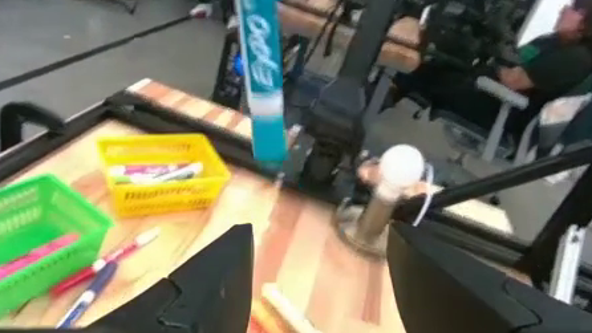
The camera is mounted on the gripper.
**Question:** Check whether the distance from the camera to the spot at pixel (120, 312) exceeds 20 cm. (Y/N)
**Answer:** N

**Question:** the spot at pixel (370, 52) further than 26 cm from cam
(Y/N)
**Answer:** Y

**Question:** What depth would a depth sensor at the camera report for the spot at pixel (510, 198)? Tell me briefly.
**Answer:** Estimated at 249.6 cm.

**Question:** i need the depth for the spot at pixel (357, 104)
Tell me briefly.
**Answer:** 60.9 cm from the camera.

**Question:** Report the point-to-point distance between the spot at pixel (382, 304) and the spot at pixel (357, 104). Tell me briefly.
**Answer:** About 27.1 cm, straight-line.

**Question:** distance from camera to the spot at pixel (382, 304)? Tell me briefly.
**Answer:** Approximately 53.2 cm.

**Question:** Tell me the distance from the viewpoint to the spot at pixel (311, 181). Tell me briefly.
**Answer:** Approximately 68.4 cm.

